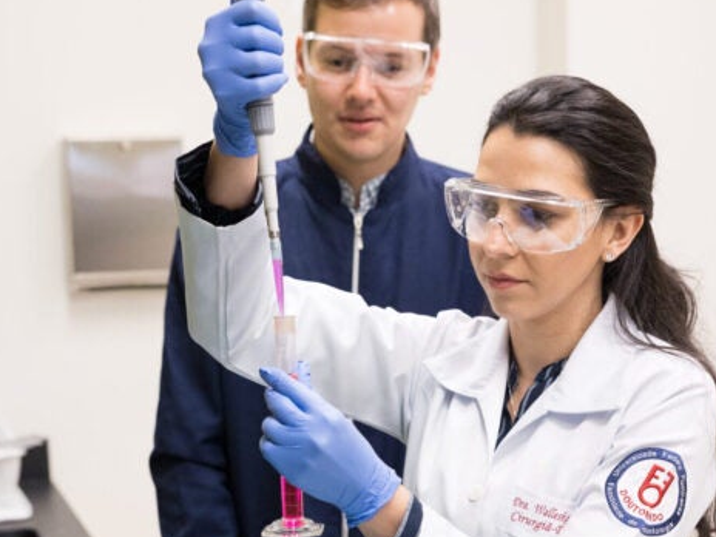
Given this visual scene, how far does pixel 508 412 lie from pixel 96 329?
1399 millimetres

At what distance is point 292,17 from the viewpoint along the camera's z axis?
110 inches

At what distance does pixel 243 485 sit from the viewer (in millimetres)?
1915

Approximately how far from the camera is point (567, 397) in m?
1.50

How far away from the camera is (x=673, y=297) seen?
1619 mm

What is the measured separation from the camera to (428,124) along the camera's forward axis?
2.91 metres

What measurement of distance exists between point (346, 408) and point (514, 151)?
1.45 feet

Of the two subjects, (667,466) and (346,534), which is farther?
(346,534)

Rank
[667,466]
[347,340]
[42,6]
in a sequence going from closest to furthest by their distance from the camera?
[667,466], [347,340], [42,6]

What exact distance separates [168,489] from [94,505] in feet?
2.91

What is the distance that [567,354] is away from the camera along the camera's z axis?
159 cm

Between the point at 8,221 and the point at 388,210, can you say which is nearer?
the point at 388,210

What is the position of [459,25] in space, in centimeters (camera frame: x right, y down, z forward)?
(24, -57, 293)

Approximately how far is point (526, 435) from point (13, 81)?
161cm

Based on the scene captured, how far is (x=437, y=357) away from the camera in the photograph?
1.67 meters

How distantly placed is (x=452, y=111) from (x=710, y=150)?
0.59 meters

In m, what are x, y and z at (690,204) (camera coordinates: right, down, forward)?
(0.76, -0.15, 2.85)

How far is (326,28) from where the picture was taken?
193 centimetres

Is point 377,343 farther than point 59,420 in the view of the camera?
No

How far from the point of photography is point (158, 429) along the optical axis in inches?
77.4

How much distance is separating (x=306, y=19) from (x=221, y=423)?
25.8 inches

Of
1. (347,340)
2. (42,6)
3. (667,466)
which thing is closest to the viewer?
(667,466)

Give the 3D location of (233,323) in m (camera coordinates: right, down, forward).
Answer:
(-0.16, 0.07, 1.58)
